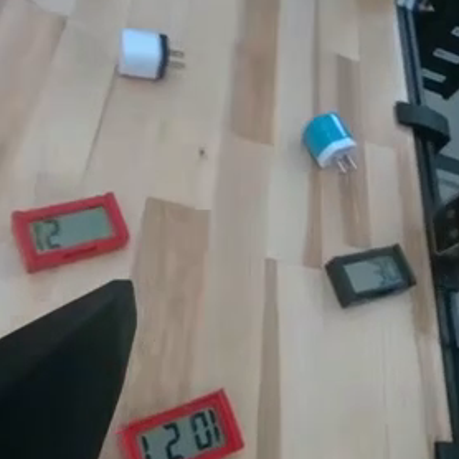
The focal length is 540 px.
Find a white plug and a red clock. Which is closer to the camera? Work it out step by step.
White plug: at (149, 56), depth ≈ 40.7 cm
Red clock: at (182, 440), depth ≈ 29.4 cm
Compare the depths: 29.4 < 40.7
Answer: red clock
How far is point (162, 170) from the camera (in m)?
0.39
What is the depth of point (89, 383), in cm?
8.5
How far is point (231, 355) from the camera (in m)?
0.34
